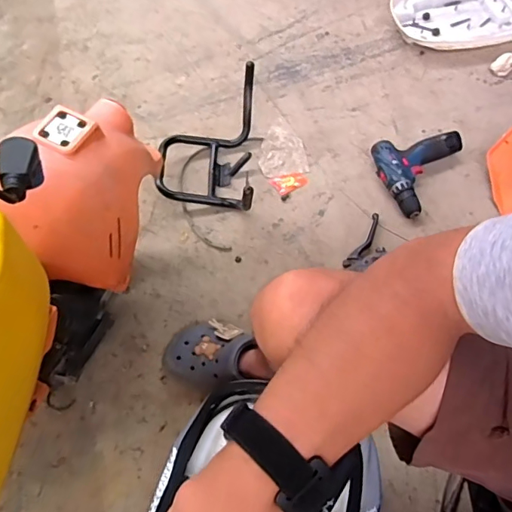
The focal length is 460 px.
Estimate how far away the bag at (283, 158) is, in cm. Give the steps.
Opposite edges: (267, 132), (306, 183)
True size ≈ 14.6 cm
Size in pixels = sqrt((306 - 267)^2 + (183 - 132)^2) = 64 px
Depth = focal length * true size / size in pixels = 460 * 14.6 / 64 = 104.9 cm
